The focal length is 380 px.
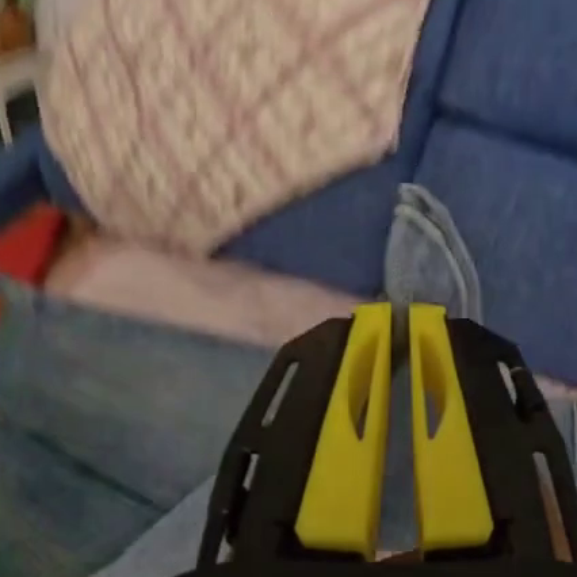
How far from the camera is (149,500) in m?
0.489

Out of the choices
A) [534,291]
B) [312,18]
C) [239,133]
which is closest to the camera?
[534,291]

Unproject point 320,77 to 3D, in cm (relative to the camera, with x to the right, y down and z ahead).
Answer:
(3.2, -33.8, 57.3)

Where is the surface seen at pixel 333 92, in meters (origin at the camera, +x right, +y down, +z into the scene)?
(0.055, -0.313, 0.573)

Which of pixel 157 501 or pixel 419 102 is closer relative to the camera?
pixel 157 501

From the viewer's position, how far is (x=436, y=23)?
1.683 ft

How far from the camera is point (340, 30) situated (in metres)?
0.537

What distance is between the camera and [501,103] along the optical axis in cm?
47.5

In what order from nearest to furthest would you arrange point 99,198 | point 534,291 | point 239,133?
point 534,291
point 239,133
point 99,198

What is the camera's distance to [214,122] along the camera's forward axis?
2.262ft

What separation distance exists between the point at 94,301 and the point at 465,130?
2.656ft

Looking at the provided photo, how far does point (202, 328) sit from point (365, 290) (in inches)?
12.41

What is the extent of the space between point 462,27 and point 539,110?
202 millimetres

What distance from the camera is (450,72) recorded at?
1.731 feet

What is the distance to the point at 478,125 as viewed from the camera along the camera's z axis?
20.26 inches

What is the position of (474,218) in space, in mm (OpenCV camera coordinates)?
(267, -108, 508)

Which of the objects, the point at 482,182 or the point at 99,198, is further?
the point at 99,198

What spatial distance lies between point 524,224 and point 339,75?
1.222 feet

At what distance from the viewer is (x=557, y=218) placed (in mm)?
441

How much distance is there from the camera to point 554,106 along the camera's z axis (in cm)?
42.4

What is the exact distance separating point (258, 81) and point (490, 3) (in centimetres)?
41.0

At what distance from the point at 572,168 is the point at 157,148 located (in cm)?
77.8

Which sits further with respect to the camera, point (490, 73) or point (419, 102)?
point (419, 102)
